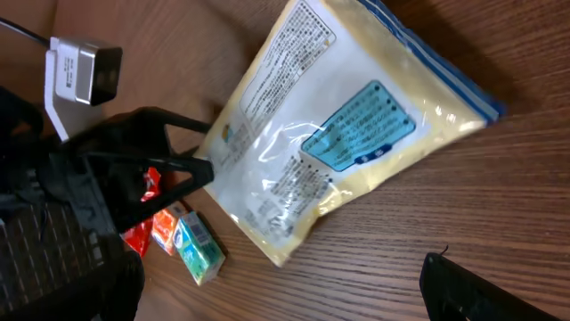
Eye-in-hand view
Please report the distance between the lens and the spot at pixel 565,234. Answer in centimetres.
About 12.8 centimetres.
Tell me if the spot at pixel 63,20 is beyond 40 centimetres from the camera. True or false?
true
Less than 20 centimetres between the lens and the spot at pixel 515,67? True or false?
true
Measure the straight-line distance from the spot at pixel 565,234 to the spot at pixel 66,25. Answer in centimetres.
Approximately 83.0 centimetres.
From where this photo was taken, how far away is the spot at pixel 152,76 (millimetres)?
The spot at pixel 152,76 sits about 376 millimetres away.
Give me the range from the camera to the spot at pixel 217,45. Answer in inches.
It's roughly 10.6 inches from the lens.
